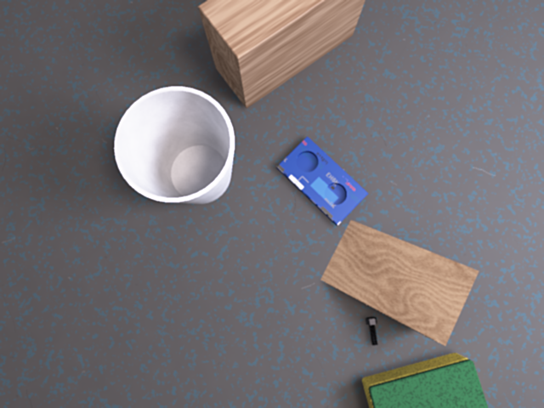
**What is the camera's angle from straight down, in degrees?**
~9 deg

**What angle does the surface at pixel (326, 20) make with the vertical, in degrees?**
~0 deg

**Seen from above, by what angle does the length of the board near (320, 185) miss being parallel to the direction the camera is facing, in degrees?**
~46 deg

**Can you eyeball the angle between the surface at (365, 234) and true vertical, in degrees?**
~59 deg

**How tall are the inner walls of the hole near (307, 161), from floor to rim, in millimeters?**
~6 mm

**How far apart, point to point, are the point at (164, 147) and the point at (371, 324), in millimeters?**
~260 mm

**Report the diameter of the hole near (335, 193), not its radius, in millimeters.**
~23 mm

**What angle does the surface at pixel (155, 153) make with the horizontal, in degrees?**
~82 deg

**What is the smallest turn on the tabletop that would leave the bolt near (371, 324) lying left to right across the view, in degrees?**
~83 deg

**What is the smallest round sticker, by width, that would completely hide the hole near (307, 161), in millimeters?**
~23 mm

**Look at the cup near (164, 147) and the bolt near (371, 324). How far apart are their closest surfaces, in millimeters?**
~185 mm

